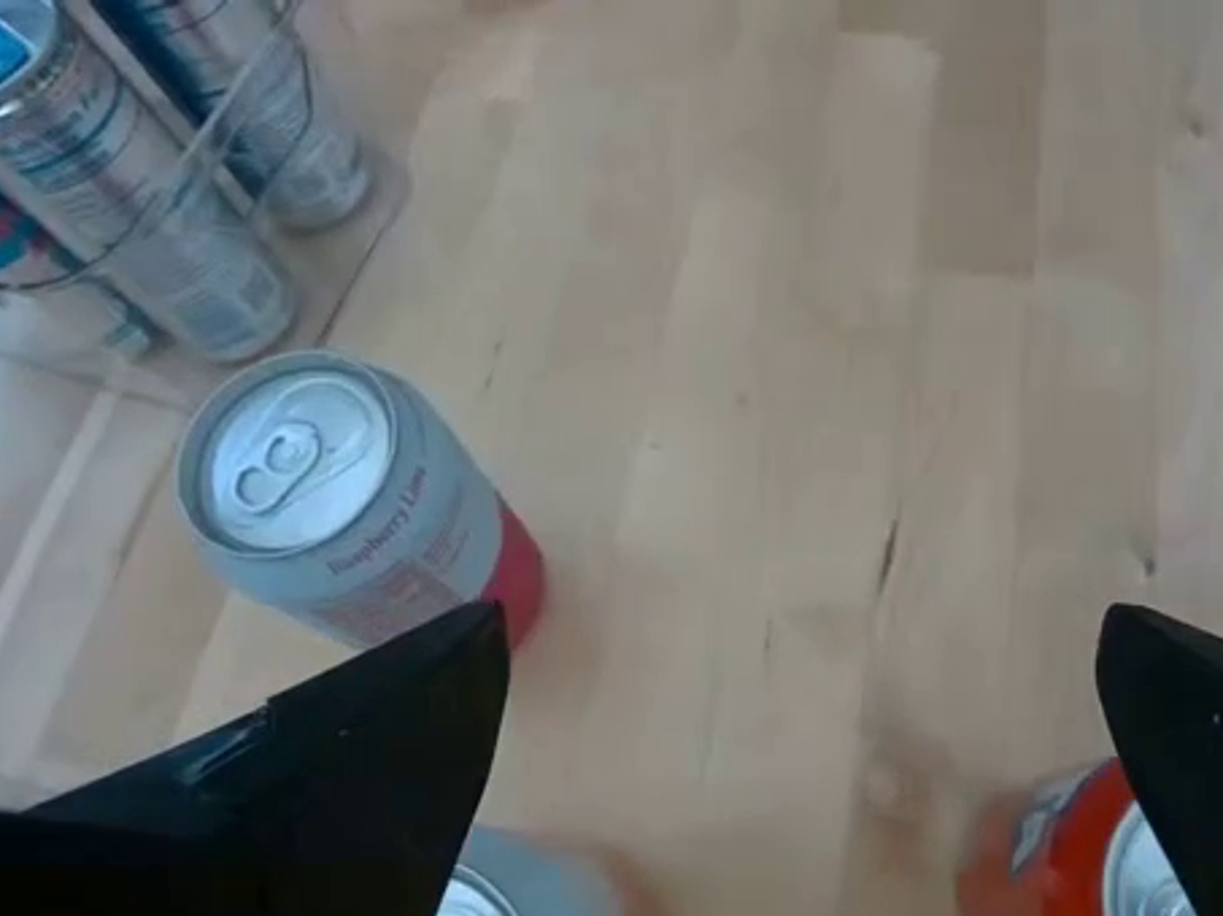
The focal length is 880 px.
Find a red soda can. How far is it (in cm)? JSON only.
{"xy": [1075, 906], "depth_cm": 16.4}
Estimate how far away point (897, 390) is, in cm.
33.6
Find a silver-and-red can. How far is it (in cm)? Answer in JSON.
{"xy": [355, 525], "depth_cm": 20.4}
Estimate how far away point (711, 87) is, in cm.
40.5
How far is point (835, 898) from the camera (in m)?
0.271
